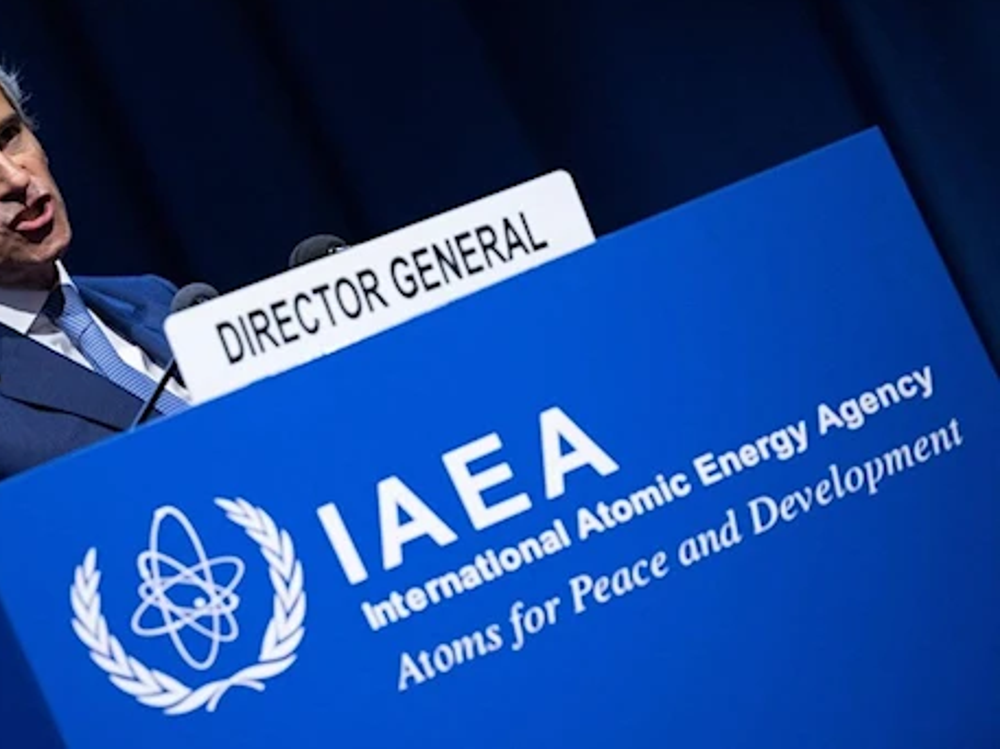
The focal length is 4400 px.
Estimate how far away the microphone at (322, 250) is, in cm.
517.2
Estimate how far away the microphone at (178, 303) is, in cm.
541.0
